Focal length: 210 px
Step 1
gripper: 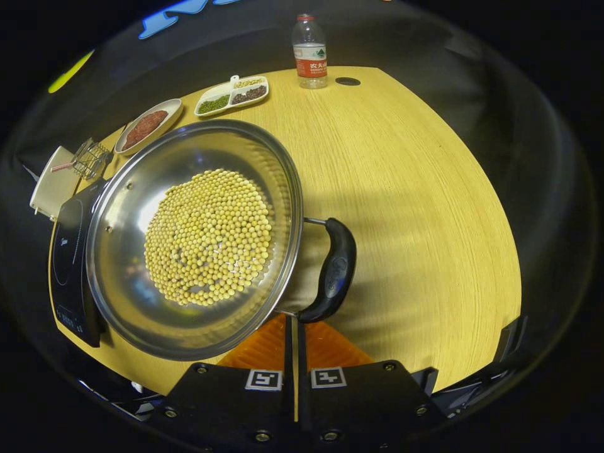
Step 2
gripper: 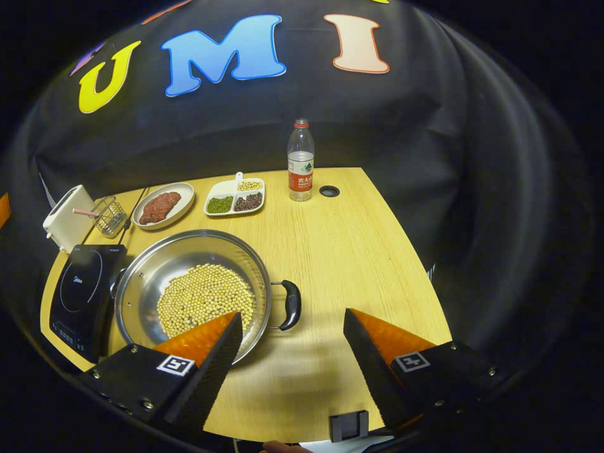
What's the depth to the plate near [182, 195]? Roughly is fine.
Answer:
0.54m or so.
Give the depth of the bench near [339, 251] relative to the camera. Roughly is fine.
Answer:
About 0.38m from the camera.
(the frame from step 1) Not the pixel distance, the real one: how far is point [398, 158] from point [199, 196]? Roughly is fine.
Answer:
Straight line: 0.26m.
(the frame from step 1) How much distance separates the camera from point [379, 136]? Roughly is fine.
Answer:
Roughly 0.26m.
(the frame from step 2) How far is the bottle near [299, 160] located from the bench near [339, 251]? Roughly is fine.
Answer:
Straight line: 0.24m.
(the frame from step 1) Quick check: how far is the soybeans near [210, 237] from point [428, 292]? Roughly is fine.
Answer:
Looks like 0.24m.
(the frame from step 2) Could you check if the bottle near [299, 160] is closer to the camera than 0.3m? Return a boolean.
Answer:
False
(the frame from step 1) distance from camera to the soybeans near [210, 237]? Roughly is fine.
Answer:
Roughly 0.20m.
